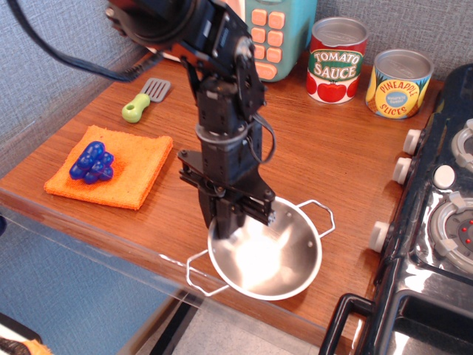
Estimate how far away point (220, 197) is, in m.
0.387
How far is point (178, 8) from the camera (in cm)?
21.7
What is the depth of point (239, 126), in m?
0.343
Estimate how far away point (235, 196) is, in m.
0.371
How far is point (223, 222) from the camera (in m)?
0.387
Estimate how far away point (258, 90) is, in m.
0.335
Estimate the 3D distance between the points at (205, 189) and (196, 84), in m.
0.094
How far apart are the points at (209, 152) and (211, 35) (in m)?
0.110
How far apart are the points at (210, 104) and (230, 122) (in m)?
0.020
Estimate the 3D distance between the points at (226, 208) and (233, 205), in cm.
0.6
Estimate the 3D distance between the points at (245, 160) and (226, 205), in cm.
4.0
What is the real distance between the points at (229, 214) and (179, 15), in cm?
19.2
